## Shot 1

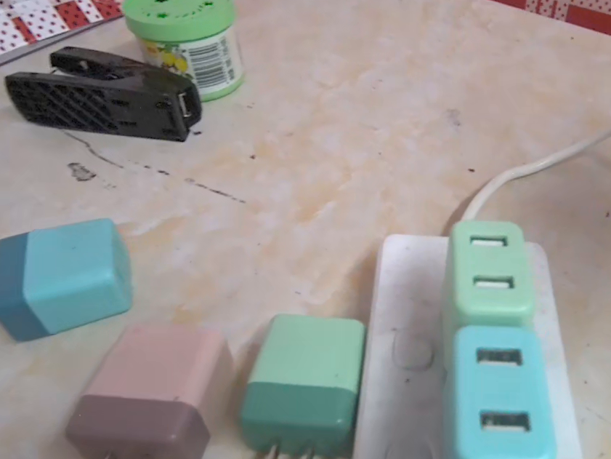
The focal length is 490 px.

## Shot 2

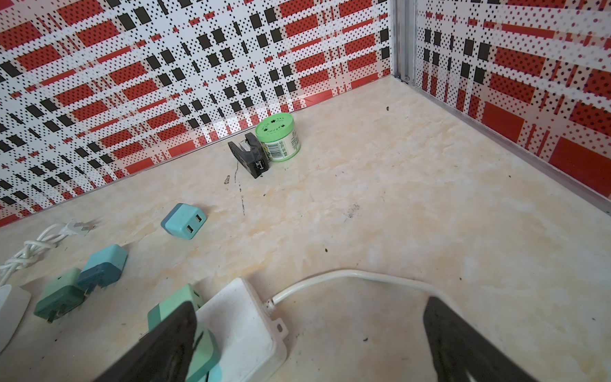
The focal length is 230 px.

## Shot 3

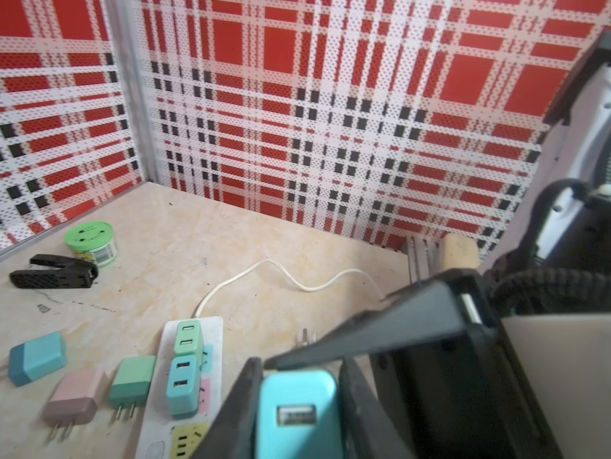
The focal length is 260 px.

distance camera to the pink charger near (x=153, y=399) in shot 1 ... 19.1 cm
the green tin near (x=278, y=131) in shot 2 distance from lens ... 36.3 cm
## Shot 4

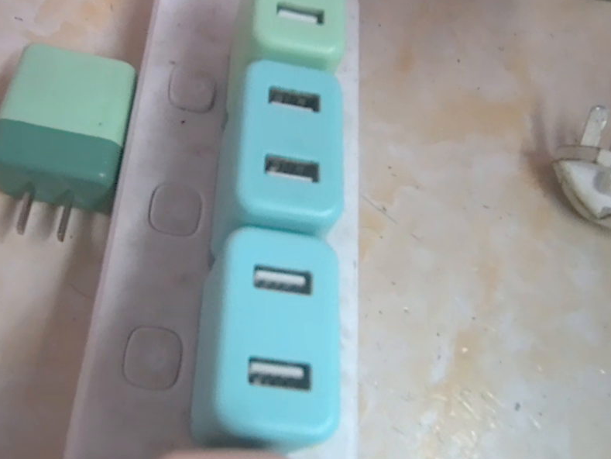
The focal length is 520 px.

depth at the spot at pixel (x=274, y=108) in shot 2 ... 56.2 cm
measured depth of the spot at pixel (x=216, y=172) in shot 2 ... 43.3 cm
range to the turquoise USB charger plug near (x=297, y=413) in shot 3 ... 7.9 cm
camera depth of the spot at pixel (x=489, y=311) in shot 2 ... 17.9 cm
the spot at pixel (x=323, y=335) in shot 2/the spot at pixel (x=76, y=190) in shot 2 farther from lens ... the spot at pixel (x=76, y=190) in shot 2
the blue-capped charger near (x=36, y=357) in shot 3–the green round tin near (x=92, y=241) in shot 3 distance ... 17.9 cm
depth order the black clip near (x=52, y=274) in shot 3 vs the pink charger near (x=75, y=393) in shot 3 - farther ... the black clip
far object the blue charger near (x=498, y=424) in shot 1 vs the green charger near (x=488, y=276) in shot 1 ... the green charger
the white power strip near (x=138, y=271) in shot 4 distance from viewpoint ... 14.5 cm
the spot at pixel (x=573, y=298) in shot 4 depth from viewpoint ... 22.6 cm
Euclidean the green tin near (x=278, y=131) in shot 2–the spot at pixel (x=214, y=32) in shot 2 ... 26.2 cm
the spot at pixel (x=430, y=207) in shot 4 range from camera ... 22.1 cm
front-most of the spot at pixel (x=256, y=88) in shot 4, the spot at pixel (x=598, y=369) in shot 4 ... the spot at pixel (x=256, y=88) in shot 4
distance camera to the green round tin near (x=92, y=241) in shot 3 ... 42.6 cm
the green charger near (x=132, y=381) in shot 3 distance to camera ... 29.6 cm
